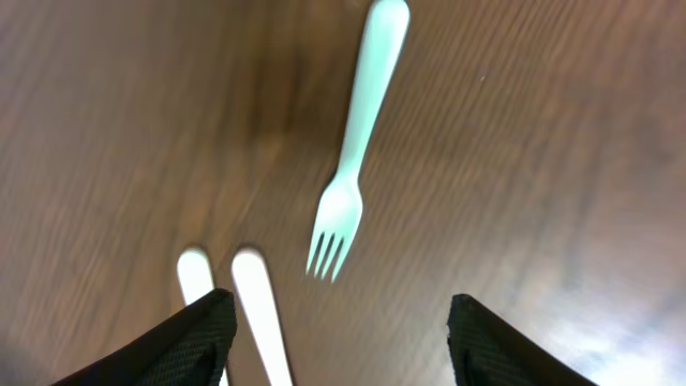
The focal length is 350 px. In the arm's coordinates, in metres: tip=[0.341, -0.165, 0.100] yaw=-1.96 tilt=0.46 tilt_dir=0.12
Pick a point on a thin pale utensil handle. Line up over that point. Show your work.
Thin pale utensil handle: pixel (384, 41)
Going straight down, the gripper lands at: (384, 247)
Offset right in the image ≈ 0.000 m
Offset up in the image ≈ 0.114 m
Image right, in the arm's axes = (cos(yaw), sin(yaw)) = (cos(-1.96), sin(-1.96)) = (-0.379, -0.925)
Image up, in the arm's axes = (-sin(yaw), cos(yaw)) = (0.925, -0.379)
Move = offset right * image right + offset up * image up = 0.000 * (-0.379, -0.925) + 0.114 * (0.925, -0.379) = (0.105, -0.043) m
Target = tip + move = (0.341, -0.165) + (0.105, -0.043) = (0.446, -0.208) m
Length of the move = sqrt(0.105^2 + (-0.043)^2) = 0.113 m
Lined up before the move (within 0.02 m)? 0.113 >= 0.02, so no
